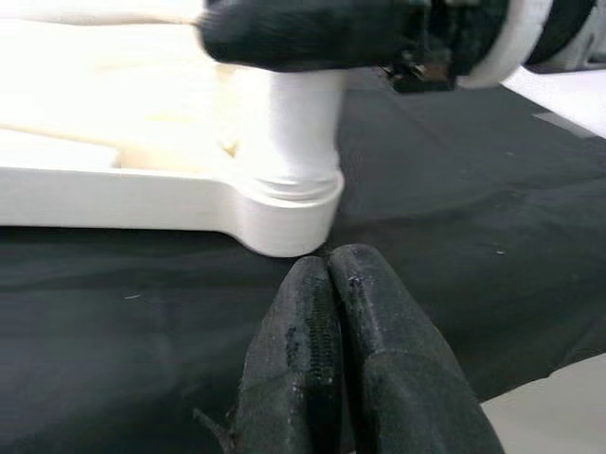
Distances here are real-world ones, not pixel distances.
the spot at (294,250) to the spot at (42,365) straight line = 4.8 inches
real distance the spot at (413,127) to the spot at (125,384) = 13.7 inches
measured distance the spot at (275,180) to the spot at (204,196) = 1.6 inches
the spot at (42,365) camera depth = 6.0 inches
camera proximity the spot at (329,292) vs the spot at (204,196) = The spot at (329,292)
